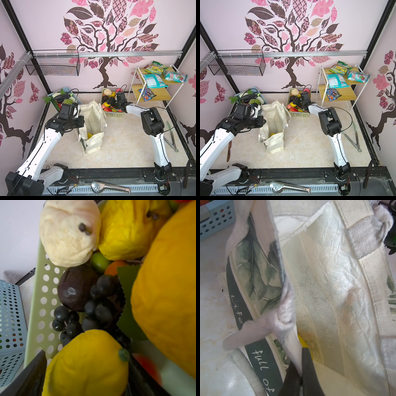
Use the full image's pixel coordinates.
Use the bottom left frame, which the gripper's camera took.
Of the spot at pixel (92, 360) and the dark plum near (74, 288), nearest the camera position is the spot at pixel (92, 360).
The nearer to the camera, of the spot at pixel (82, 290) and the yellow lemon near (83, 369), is the yellow lemon near (83, 369).
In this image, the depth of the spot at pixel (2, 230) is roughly 22.1 centimeters.
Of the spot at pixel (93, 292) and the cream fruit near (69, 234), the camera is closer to the cream fruit near (69, 234).
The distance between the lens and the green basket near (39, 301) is 13.5 centimeters.
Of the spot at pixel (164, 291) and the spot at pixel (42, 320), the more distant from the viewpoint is the spot at pixel (42, 320).
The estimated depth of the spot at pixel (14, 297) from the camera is 35.1 centimeters.
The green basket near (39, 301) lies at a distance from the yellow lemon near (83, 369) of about 10.3 centimeters.
